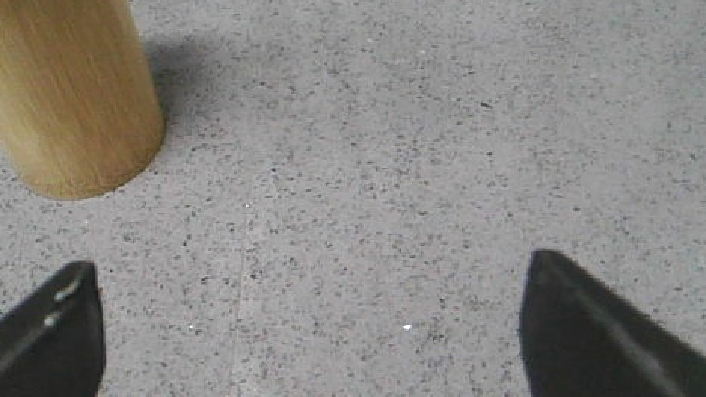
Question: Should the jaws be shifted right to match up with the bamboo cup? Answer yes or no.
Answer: no

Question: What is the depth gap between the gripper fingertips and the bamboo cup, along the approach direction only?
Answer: 0.182 m

